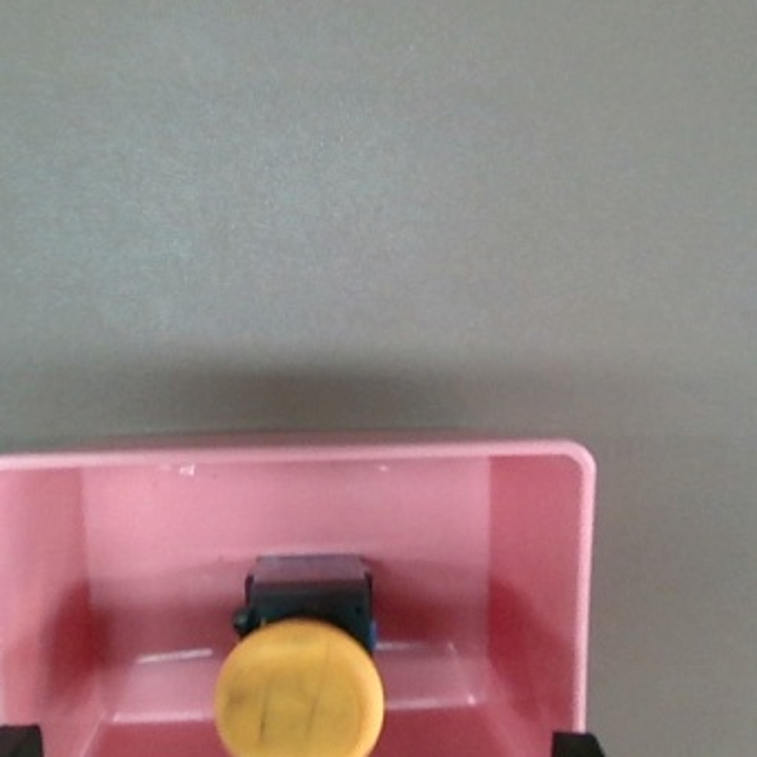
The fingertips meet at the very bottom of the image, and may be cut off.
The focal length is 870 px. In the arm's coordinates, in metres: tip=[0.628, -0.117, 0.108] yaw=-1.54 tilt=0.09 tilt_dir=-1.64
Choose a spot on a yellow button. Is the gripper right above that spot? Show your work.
Yellow button: at (299, 702)
Where the gripper would land: (300, 689)
Error right in the image ~ -0.001 m
Error up in the image ~ -0.003 m
Image right, in the arm's axes = (cos(yaw), sin(yaw)) = (cos(-1.54), sin(-1.54)) = (0.031, -1.000)
Image up, in the arm's axes = (-sin(yaw), cos(yaw)) = (1.000, 0.031)
Move = error right * image right + error up * image up = -0.001 * (0.031, -1.000) + (-0.003) * (1.000, 0.031) = (-0.003, 0.001) m
Target = tip + move = (0.628, -0.117) + (-0.003, 0.001) = (0.625, -0.116) m
Length of the move = sqrt((-0.003)**2 + 0.001**2) = 0.003 m
Lined up (within 0.02 m)? 0.003 < 0.02, so yes
